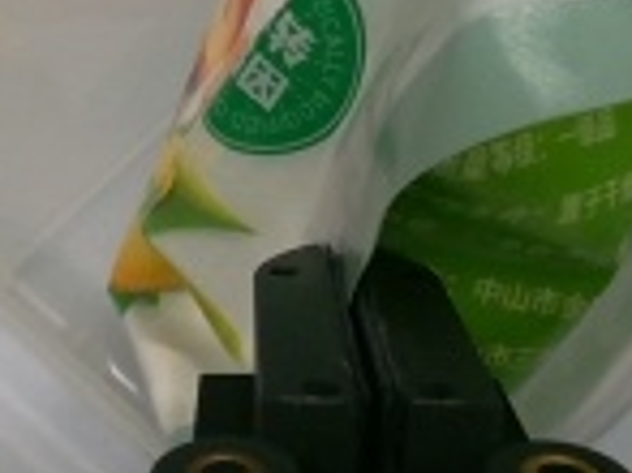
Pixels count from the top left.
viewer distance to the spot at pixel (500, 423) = 79 mm
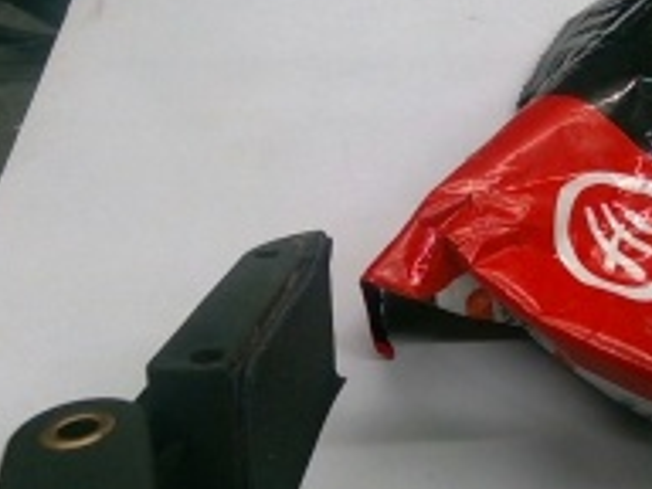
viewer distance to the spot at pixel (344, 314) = 144 mm
